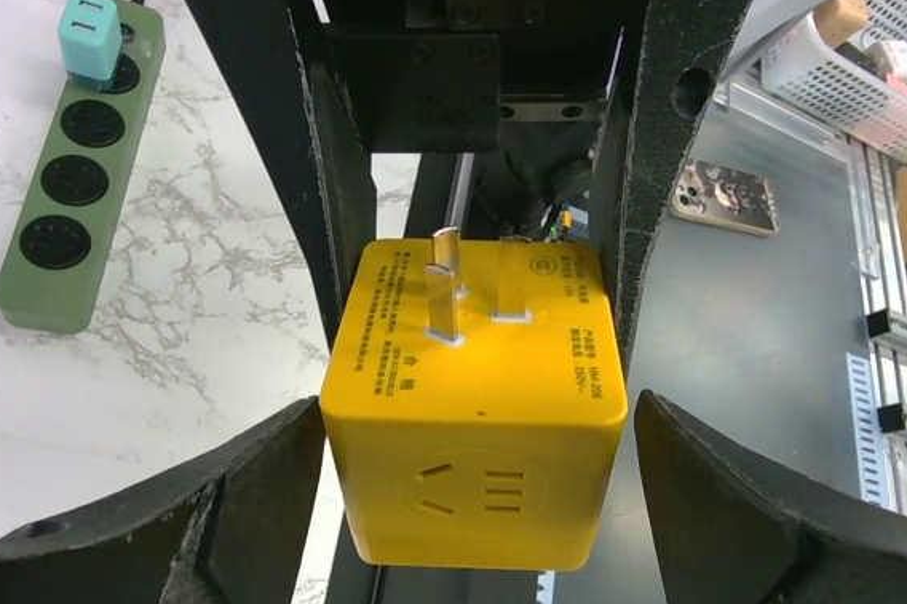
If a level laser beam moves upward across the image from its bottom, which of the teal plug block @ (88, 26) or the green socket strip @ (53, 266) does it cross first?

the green socket strip

With y growing downward, would a filter keeping objects whose y is greater than the y of the teal plug block @ (88, 26) keep the green socket strip @ (53, 266)?

yes

